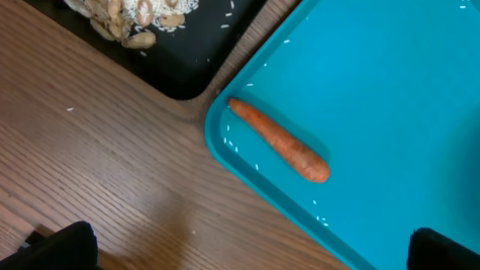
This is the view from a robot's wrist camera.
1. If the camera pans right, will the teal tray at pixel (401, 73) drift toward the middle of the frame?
yes
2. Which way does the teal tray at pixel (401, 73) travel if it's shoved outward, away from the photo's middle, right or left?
right
